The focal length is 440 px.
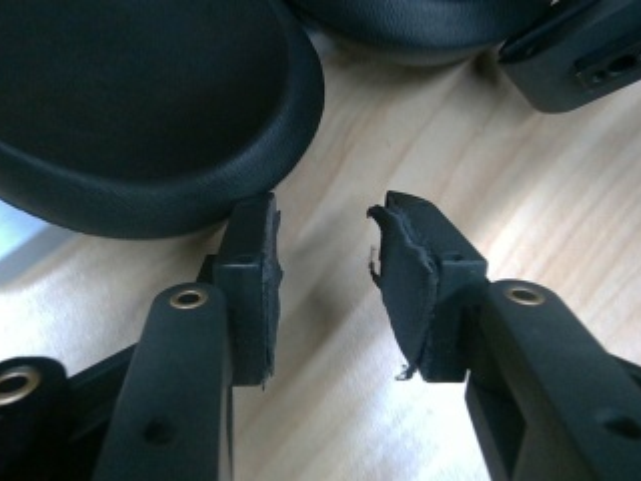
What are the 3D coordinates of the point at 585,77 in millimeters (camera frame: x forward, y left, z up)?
(118, -70, 44)

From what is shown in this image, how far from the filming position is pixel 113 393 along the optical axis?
0.062 meters

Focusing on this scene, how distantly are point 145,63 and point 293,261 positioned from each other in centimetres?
6.5

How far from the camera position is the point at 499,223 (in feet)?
0.462

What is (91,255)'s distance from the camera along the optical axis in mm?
121

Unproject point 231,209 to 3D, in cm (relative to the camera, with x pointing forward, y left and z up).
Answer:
(10.0, 2.1, 0.7)

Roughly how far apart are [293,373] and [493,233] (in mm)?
76

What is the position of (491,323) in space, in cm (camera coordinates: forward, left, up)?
(6.9, -2.7, -1.3)

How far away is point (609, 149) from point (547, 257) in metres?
0.050

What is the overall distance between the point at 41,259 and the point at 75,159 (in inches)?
1.78

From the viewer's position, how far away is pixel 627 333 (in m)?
0.134

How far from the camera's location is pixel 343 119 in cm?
14.6

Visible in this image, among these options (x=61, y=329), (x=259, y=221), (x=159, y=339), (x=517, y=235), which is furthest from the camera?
(x=517, y=235)

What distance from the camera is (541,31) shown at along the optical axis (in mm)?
123

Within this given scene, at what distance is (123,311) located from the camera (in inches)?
4.61

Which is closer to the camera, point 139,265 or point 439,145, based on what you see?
point 139,265

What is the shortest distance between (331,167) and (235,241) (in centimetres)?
6.8

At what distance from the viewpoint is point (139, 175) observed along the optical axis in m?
0.091

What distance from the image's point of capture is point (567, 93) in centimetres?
12.6

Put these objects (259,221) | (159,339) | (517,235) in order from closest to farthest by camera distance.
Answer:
(159,339) < (259,221) < (517,235)

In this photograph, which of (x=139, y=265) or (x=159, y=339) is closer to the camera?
(x=159, y=339)

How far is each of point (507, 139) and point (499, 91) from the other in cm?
2.0

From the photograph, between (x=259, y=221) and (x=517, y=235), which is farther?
(x=517, y=235)
